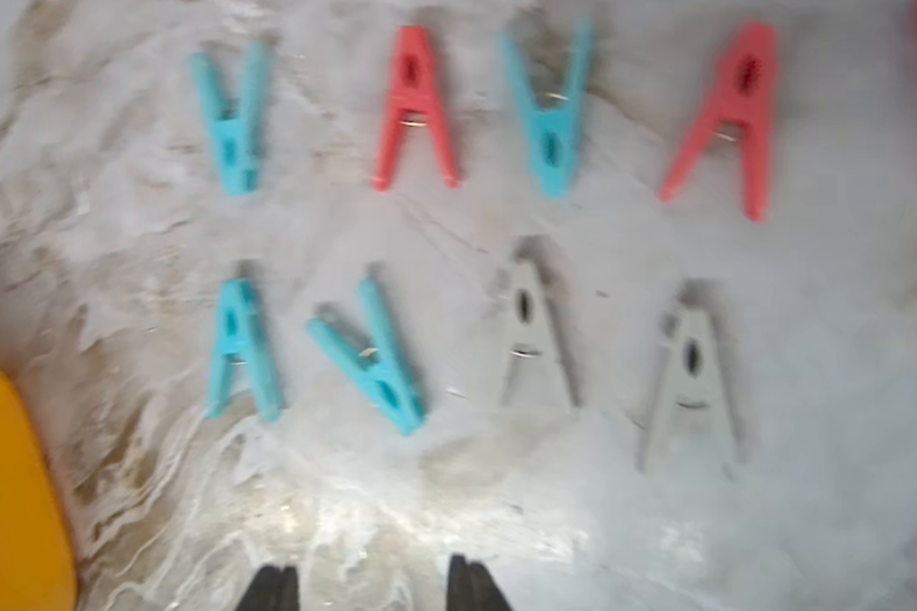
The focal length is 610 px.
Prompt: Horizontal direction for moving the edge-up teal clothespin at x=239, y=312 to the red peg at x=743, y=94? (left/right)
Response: right

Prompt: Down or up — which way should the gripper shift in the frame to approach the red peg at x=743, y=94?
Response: up

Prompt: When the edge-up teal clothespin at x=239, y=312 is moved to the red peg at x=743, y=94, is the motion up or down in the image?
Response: up

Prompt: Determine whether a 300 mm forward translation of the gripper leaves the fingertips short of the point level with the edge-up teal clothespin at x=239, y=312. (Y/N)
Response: N

